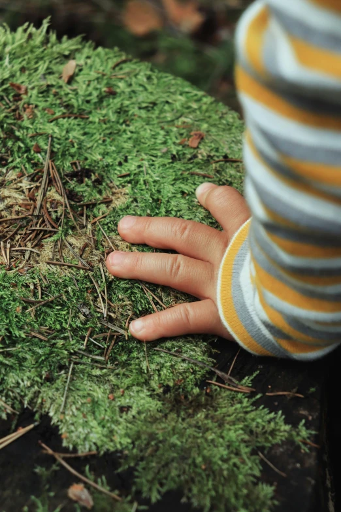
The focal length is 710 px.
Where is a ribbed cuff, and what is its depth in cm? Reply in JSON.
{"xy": [236, 292], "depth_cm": 35.7}
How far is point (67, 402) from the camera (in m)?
0.34
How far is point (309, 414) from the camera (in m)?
0.34
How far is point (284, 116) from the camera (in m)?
0.26
